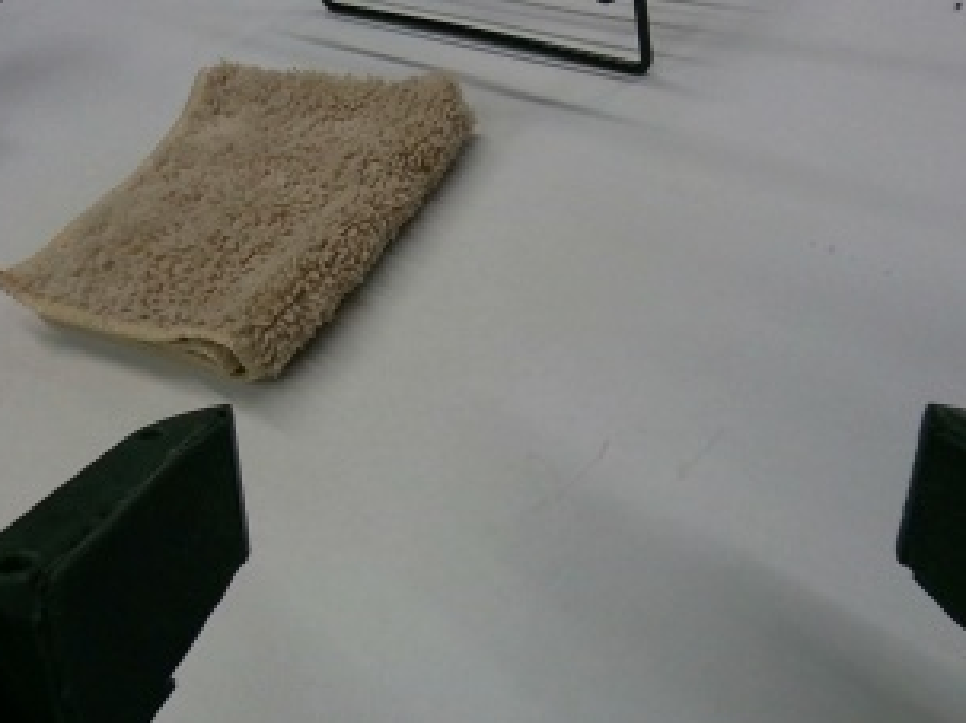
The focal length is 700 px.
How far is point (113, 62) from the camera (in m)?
0.386
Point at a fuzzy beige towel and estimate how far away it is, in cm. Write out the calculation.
Position in the image: (208, 262)
Opposite edges: (112, 336), (397, 81)
Span in pixels = √((397 - 112)² + (336 - 81)²) = 382 px
Actual span ≈ 12.8 cm
Distance = focal length · actual span / span in pixels = 700 · 12.8 / 382 = 23.5 cm
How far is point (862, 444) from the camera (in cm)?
14.4
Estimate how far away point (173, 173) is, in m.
0.257
